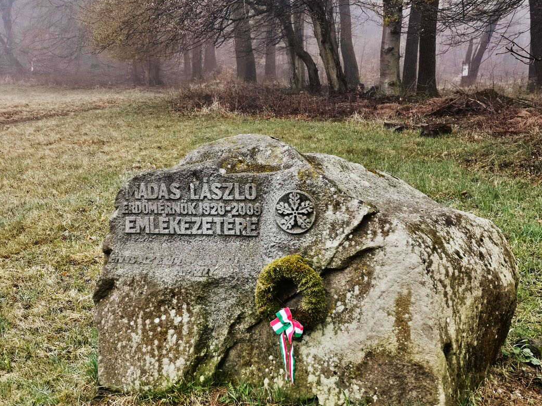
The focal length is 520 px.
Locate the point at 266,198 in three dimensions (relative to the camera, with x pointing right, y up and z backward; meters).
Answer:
(-0.03, 0.02, -3.38)

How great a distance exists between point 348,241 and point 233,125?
36.2 ft

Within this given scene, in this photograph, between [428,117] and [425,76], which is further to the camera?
[425,76]

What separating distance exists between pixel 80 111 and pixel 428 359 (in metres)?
19.5

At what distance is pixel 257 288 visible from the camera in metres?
3.16

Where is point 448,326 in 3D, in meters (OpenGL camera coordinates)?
(1.00, -0.71, -2.96)

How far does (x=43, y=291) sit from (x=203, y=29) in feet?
40.1

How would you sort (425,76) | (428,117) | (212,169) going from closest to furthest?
1. (212,169)
2. (428,117)
3. (425,76)

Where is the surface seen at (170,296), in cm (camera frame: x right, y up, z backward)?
(-66, -61, -335)

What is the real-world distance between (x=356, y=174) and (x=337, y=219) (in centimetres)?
57

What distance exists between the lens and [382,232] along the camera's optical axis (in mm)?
3130

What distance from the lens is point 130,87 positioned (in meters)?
31.4

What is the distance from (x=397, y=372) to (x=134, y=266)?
5.96ft

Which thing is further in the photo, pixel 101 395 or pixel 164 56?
pixel 164 56

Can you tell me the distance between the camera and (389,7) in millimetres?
14178

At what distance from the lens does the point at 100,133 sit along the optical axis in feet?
46.7

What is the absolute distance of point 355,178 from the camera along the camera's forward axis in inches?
140

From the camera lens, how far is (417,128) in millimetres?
11862

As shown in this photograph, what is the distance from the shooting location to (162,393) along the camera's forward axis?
3.25 m

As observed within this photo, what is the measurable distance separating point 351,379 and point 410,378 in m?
0.32

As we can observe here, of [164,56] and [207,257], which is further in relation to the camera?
[164,56]

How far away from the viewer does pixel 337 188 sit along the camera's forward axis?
10.9 ft

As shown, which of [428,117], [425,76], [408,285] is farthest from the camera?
[425,76]
